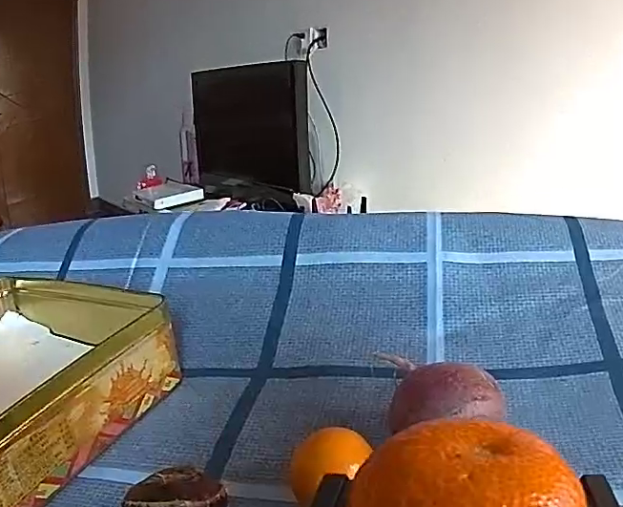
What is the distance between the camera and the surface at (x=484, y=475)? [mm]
approximately 88 millimeters
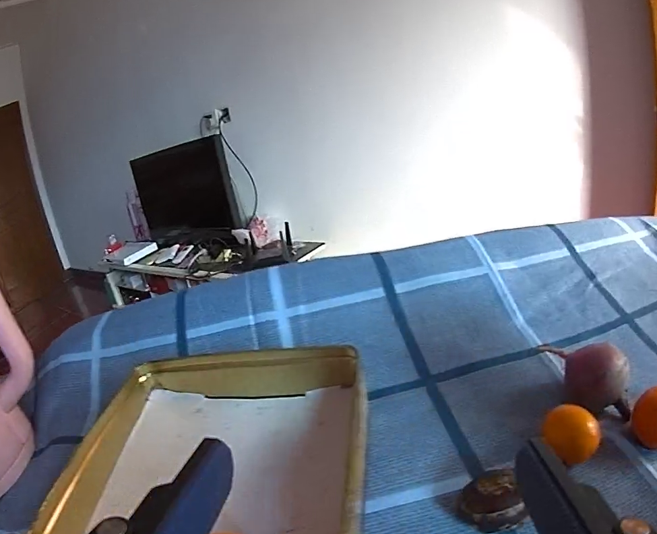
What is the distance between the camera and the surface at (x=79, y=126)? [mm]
approximately 2624 millimeters
